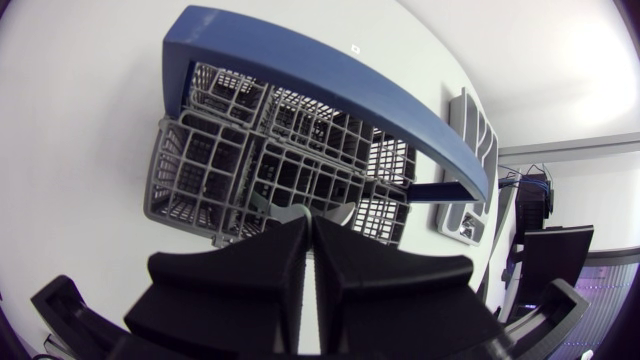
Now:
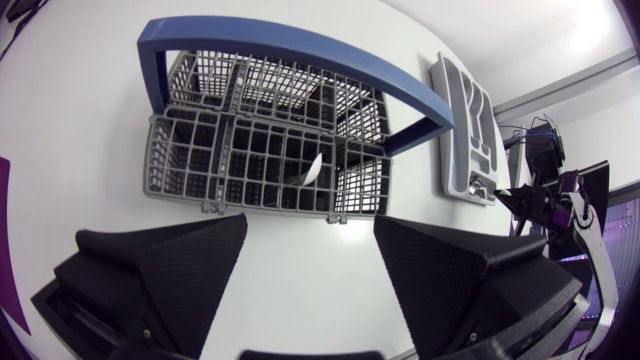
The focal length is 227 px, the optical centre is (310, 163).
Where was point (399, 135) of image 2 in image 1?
[426, 186]
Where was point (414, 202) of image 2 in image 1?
[410, 239]
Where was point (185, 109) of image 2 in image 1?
[206, 118]
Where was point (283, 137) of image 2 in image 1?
[313, 172]
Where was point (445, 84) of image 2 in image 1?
[463, 121]
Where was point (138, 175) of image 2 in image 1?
[133, 164]
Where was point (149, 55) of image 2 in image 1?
[178, 62]
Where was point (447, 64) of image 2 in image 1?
[468, 101]
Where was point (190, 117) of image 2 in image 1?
[210, 129]
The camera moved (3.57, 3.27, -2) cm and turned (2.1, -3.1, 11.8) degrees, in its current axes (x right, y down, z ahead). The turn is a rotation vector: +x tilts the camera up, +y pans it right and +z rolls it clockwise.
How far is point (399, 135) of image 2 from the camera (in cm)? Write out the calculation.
Same point in image 1: (426, 186)
Lens distortion: too large to triangulate
Depth by eye: about 20.4 cm
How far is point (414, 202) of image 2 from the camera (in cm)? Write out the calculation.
Same point in image 1: (410, 239)
Lens distortion: too large to triangulate
Depth by eye: about 38.5 cm
